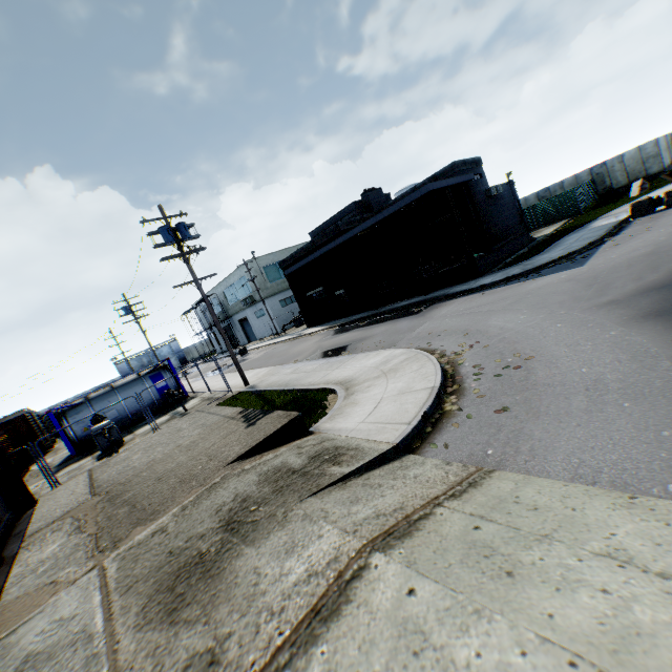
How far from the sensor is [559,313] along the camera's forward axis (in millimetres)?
9398

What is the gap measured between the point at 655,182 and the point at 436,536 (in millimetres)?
38441

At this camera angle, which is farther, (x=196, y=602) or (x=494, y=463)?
(x=494, y=463)

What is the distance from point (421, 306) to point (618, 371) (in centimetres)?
1439

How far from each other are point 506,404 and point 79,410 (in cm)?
2289

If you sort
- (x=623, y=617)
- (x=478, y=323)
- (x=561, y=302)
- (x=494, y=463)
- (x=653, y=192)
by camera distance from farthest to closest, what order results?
(x=653, y=192) → (x=478, y=323) → (x=561, y=302) → (x=494, y=463) → (x=623, y=617)

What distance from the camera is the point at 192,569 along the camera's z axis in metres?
4.24

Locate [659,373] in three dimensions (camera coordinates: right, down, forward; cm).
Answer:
(500, 58, 519)

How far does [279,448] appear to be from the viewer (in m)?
7.42

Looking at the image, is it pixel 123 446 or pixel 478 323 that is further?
pixel 123 446

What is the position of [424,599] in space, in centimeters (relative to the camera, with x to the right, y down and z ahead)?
(71, 209, 267)

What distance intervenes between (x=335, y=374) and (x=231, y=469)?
244 inches

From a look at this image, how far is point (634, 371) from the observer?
5.50 m

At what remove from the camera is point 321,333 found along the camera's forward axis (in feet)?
90.2

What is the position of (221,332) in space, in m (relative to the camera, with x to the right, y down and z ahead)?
(-5.93, -0.19, 17.33)

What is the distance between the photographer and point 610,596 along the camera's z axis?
7.66ft

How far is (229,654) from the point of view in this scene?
2920mm

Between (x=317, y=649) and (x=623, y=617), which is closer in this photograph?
(x=623, y=617)

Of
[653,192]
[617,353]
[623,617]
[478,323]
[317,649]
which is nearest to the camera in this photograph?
[623,617]

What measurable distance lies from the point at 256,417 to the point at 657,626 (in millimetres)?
8610

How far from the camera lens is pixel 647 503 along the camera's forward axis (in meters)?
3.33

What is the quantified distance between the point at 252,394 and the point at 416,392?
9971mm

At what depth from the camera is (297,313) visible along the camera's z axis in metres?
45.2
